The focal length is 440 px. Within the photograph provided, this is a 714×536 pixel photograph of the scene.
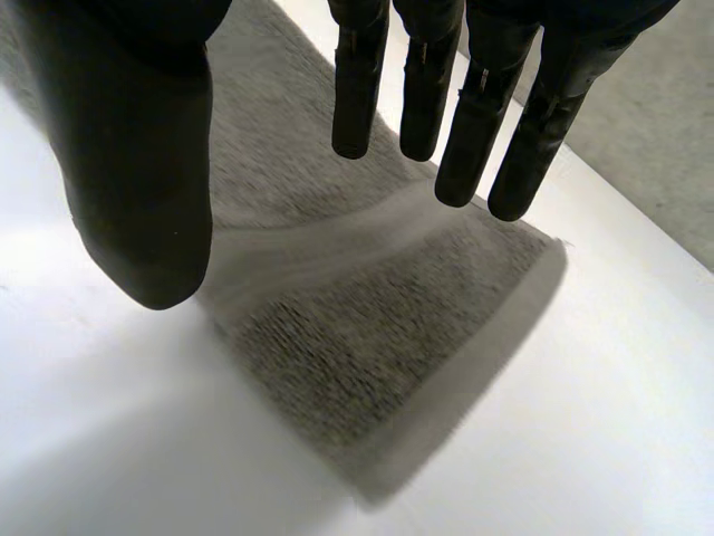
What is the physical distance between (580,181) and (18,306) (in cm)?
52.6

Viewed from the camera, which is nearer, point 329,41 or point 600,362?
point 600,362

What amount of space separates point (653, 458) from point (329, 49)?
0.37 meters

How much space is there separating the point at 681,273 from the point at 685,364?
0.18 meters

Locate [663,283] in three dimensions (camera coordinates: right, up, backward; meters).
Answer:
(0.288, -0.017, -0.404)

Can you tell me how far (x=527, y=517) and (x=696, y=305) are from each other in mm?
347

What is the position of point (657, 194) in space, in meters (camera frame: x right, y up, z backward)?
(0.371, 0.085, -0.530)

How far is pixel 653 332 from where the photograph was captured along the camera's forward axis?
0.32m

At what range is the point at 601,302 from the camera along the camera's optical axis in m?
0.32

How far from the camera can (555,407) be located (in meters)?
0.22

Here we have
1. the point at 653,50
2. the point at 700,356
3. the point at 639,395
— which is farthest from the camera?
the point at 653,50

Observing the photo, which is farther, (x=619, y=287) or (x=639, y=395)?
(x=619, y=287)

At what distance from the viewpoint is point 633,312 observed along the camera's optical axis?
1.083 ft

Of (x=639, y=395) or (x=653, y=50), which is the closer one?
(x=639, y=395)

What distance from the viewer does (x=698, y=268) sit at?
49.7 centimetres

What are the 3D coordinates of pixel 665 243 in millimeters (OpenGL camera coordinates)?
(356, 23, -497)

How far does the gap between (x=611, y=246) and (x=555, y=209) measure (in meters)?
0.07

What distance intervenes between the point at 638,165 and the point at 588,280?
0.980ft

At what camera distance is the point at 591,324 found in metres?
0.29

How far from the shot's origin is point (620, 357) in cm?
27.6

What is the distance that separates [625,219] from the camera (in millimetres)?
483

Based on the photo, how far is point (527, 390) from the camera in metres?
0.22

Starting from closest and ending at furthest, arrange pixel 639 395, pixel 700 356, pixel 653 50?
pixel 639 395 → pixel 700 356 → pixel 653 50
